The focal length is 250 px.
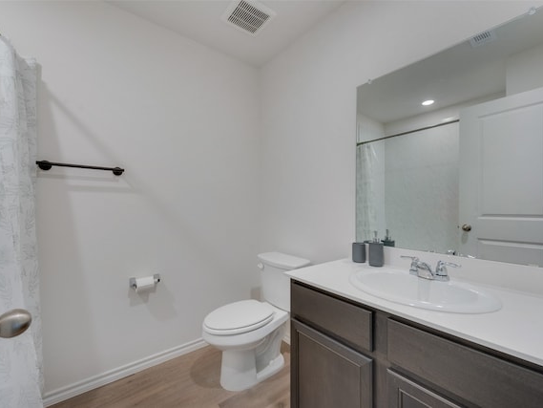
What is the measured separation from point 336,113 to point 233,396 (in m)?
1.91

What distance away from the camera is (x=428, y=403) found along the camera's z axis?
0.75m

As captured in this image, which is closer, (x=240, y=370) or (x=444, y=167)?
(x=444, y=167)

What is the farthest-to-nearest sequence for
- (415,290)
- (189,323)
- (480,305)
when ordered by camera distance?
(189,323), (415,290), (480,305)

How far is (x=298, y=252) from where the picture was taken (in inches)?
77.8

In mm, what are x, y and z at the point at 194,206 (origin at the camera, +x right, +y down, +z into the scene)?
(-621, 21, 2005)

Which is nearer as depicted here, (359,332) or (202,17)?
(359,332)

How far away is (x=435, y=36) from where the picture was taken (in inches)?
48.7

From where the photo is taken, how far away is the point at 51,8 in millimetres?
1454

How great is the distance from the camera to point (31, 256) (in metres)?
1.30

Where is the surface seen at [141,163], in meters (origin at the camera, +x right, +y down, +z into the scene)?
(-0.92, -0.29, 1.77)

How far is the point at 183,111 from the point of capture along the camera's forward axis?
1944 millimetres

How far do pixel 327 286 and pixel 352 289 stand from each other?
0.33 feet

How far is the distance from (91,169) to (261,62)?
1.67 m

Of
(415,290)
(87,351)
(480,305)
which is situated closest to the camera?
(480,305)

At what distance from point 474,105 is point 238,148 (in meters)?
1.67

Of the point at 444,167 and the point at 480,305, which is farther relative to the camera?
the point at 444,167

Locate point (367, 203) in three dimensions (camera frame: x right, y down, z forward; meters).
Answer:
(0.59, -0.01, 1.53)

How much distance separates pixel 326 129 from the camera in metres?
1.76

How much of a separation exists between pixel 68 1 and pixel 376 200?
7.23ft

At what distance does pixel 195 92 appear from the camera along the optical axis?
2004 mm

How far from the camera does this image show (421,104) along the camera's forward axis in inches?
51.6

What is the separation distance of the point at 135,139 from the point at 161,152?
19 centimetres
